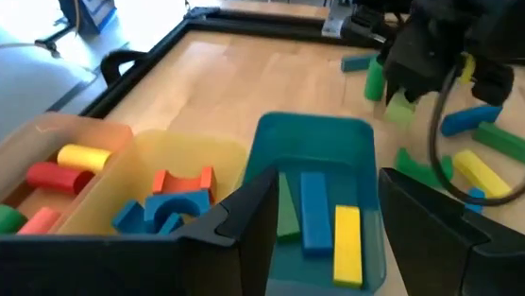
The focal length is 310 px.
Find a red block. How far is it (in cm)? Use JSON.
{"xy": [48, 176], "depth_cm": 33.0}
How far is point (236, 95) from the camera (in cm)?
48.1
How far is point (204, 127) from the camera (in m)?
0.43
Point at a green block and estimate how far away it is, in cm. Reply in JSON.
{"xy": [514, 146], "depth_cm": 38.0}
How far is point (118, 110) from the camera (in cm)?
45.4
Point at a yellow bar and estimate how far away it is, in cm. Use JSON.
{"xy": [348, 253], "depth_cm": 28.1}
